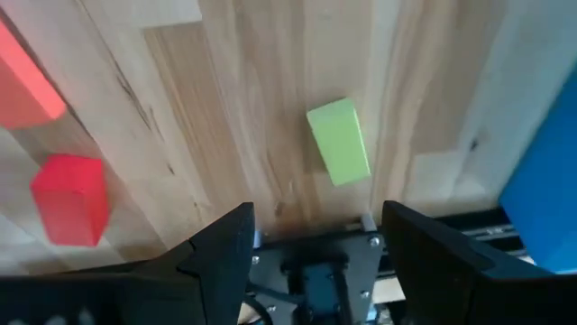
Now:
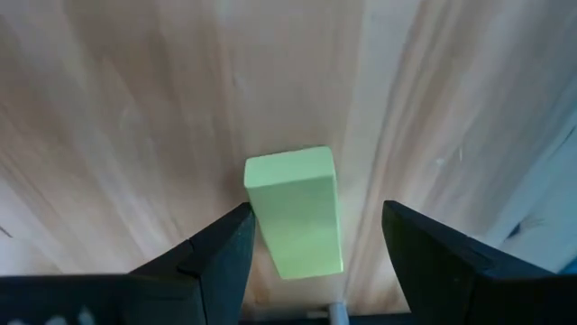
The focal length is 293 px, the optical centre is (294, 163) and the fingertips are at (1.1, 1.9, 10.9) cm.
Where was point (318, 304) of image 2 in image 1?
[353, 216]
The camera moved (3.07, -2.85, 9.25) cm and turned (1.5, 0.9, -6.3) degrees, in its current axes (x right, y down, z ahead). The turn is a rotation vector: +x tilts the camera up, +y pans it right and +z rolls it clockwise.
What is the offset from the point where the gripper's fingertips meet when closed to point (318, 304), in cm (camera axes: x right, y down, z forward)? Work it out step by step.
Match in image 1: (353, 216)
Lens distortion: small
Corrected for the turn = (353, 216) rotated by (-1.5, -0.9, 6.3) degrees = (342, 230)
Parallax in y = 230 - 304 = -74 px
Pixels from centre = 230 - 163 = 67 px
Depth = (focal length * move down - pixels from centre * move ahead) / parallax = (293 * (-2.85) - 67 * 9.25) / (-74) = (-835.05 - 619.75) / (-74) = -1454.8 / (-74) = 19.7 cm
Right of the camera = (x - centre x) * depth / focal length = (318 - 294) * 19.7 / 293 = 1.6 cm
Down from the camera = (y - centre y) * depth / focal length = (304 - 163) * 19.7 / 293 = 9.5 cm
From the fingertips = (right, down, depth) - fingertips = (1.6, 9.5, 19.7) - (1.1, 1.9, 10.9) = (0.5, 7.6, 8.8) cm
Between the fingers? no
